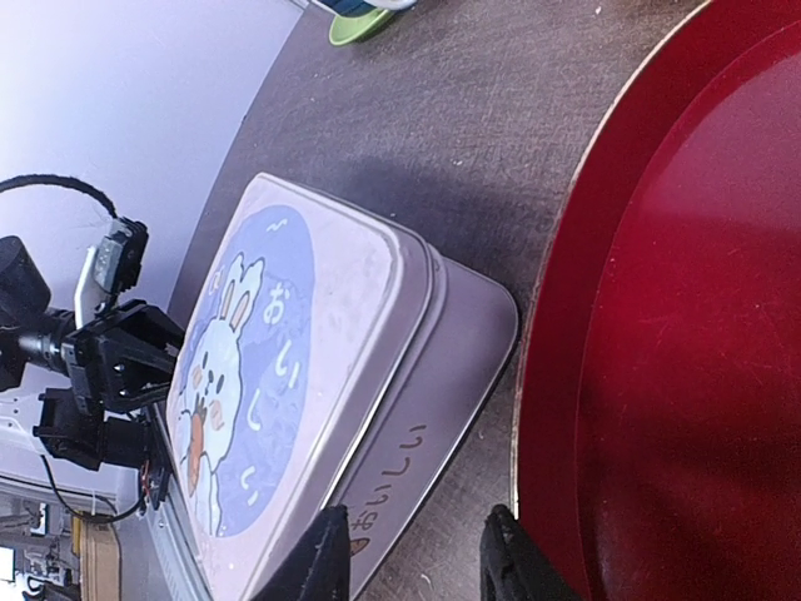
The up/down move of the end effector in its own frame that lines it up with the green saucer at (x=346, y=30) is 0.186 m up.
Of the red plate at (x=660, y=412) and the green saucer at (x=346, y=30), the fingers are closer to the red plate.
